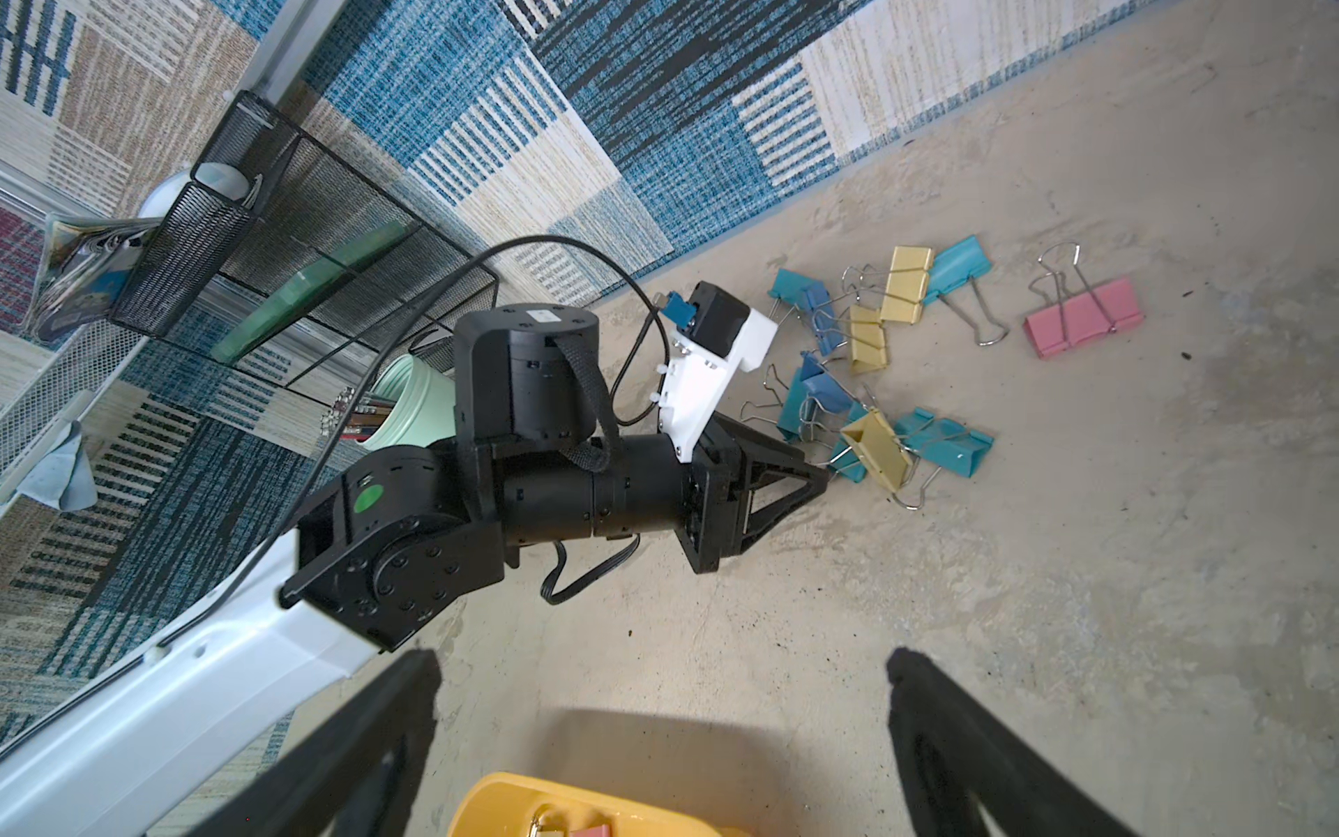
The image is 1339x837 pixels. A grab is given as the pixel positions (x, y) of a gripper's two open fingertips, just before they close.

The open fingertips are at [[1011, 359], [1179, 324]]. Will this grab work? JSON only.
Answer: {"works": false, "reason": "slips"}

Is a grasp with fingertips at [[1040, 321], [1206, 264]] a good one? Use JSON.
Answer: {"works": false, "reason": "finger_hits_object"}

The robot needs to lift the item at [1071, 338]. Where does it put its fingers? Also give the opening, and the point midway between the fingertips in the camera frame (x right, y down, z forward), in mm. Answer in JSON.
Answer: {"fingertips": [[1005, 343], [1165, 299]], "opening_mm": 77, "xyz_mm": [260, -53, 293]}

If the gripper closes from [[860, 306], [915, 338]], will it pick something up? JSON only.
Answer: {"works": false, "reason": "slips"}

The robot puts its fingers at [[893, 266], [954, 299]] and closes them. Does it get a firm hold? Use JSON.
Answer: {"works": true}

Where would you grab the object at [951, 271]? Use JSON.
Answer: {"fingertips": [[887, 267], [946, 313]]}

